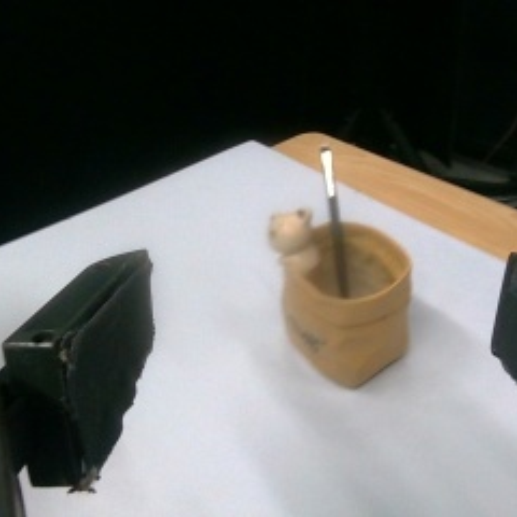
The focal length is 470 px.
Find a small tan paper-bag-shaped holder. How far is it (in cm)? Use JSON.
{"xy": [345, 330], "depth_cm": 25.8}
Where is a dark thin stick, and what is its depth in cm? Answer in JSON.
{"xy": [343, 266], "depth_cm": 30.2}
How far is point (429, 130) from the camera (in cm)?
153.6
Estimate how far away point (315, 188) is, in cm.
49.1
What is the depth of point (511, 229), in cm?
42.1
